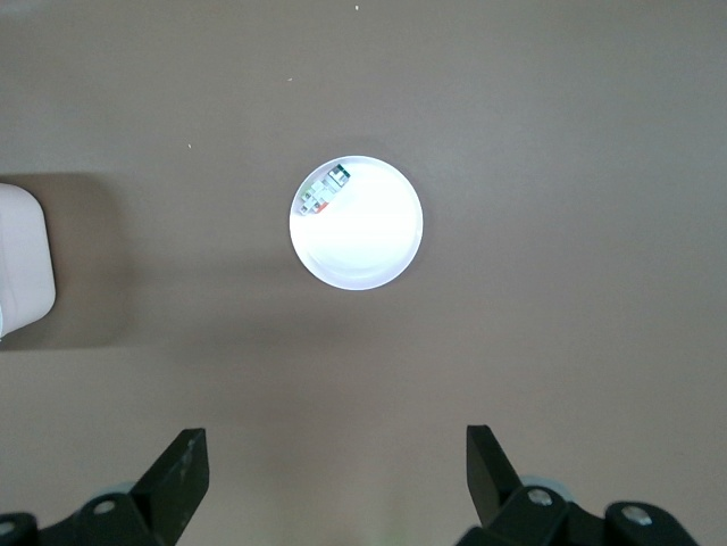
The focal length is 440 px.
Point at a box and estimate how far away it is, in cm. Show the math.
Location: (24, 261)
Edge pixels: (28, 192), (28, 324)
Apparent span = 324 − 192 = 132 px
True span ≈ 18.2 cm
Distance = focal length × true span / apparent span = 440 × 18.2 / 132 = 60.7 cm
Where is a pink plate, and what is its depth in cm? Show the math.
Location: (370, 245)
Edge pixels: (289, 223), (423, 223)
Apparent span = 423 − 289 = 134 px
True span ≈ 18.6 cm
Distance = focal length × true span / apparent span = 440 × 18.6 / 134 = 61.1 cm
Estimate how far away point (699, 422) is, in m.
0.66
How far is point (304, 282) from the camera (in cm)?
63.9
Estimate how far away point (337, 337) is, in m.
0.65
